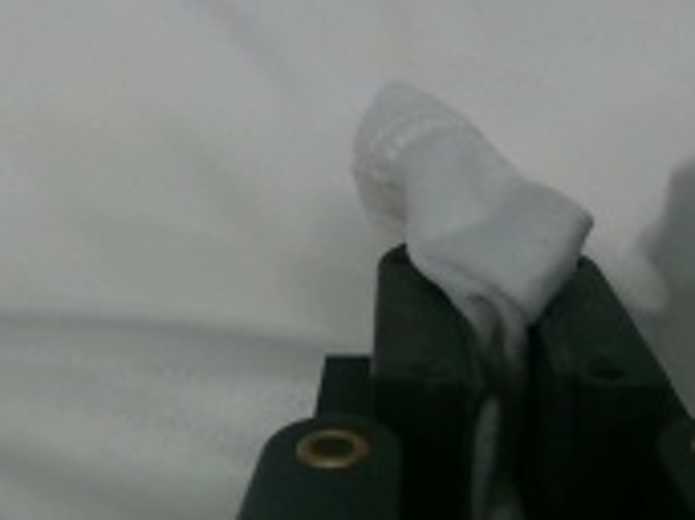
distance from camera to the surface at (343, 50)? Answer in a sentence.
The z-distance from the camera to the surface at (343, 50) is 19.6 cm.
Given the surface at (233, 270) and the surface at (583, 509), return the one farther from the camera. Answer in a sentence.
Measured from the camera, the farther of the surface at (233, 270) and the surface at (583, 509) is the surface at (233, 270).
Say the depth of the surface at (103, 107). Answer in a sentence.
The surface at (103, 107) sits 19.2 cm from the camera.
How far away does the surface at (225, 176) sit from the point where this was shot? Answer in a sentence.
Seen from the camera, the surface at (225, 176) lies at a depth of 18.5 cm.
